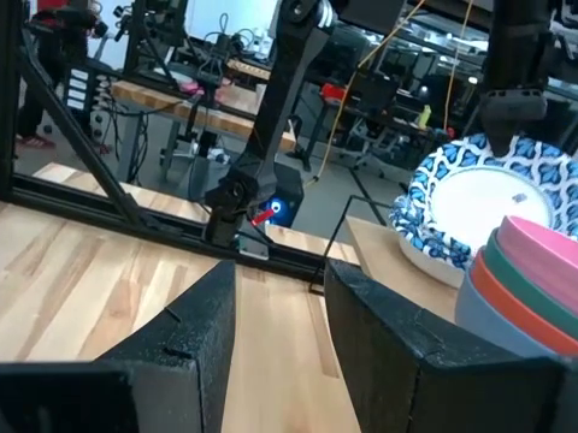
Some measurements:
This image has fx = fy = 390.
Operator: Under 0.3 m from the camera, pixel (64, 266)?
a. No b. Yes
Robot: a
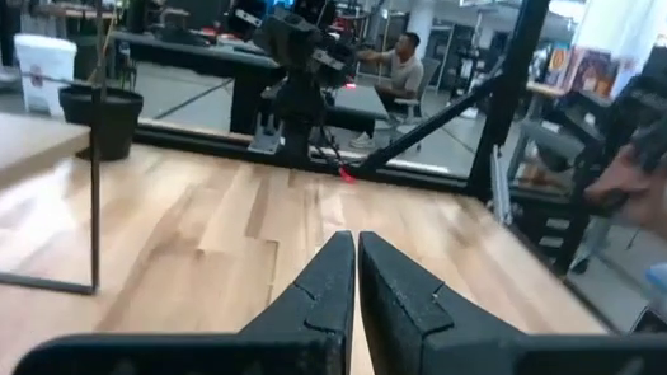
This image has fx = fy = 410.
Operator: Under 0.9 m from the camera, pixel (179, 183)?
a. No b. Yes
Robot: b
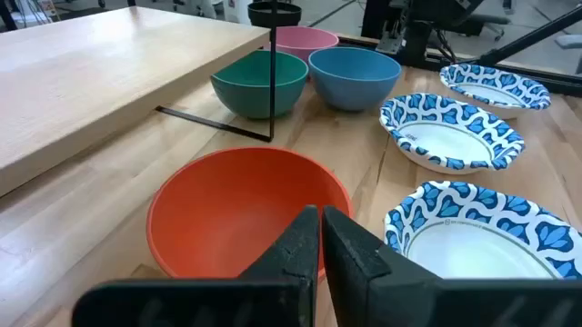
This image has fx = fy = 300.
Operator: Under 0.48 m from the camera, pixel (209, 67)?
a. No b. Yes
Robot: b
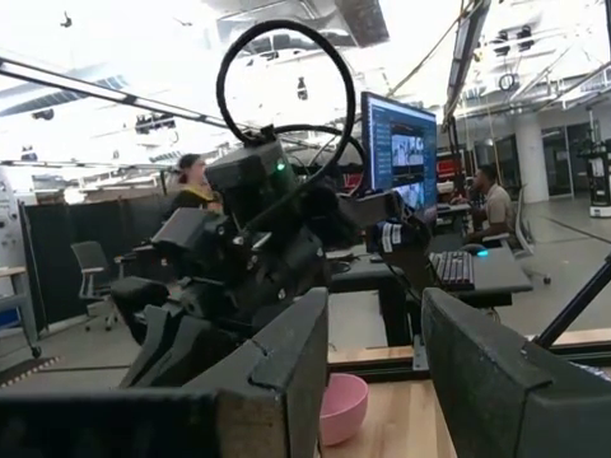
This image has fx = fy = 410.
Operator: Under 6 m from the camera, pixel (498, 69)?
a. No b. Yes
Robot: b
